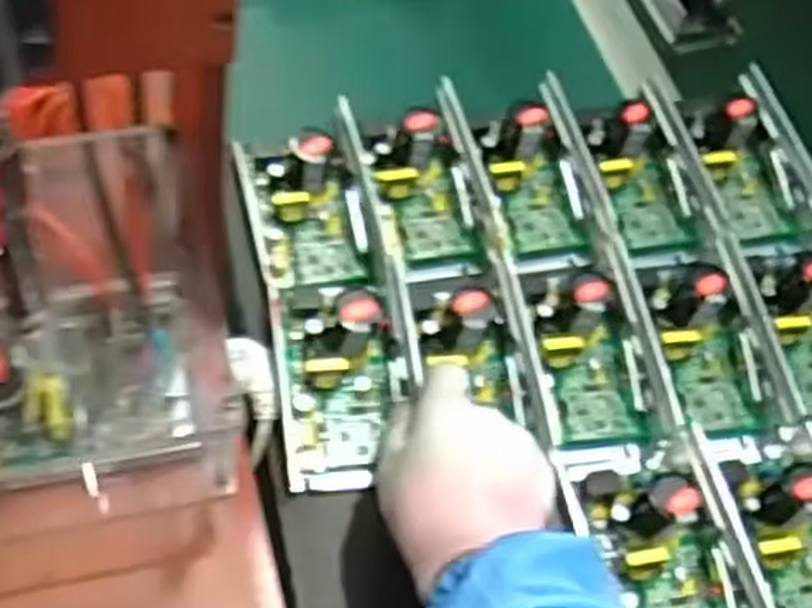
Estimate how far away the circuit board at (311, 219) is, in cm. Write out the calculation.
Opposite edges: (294, 134), (327, 285)
Physical span ~ 10.1 cm
Apparent span = sqrt((327 - 294)**2 + (285 - 134)**2) = 155 px
Focal length ~ 1010 px
Distance = focal length * physical span / apparent span = 1010 * 10.1 / 155 = 65.8 cm
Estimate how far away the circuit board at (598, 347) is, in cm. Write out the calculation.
Opposite edges: (570, 271), (613, 444)
Physical span ~ 10.9 cm
Apparent span = sqrt((613 - 570)**2 + (444 - 271)**2) = 178 px
Distance = focal length * physical span / apparent span = 1010 * 10.9 / 178 = 61.8 cm
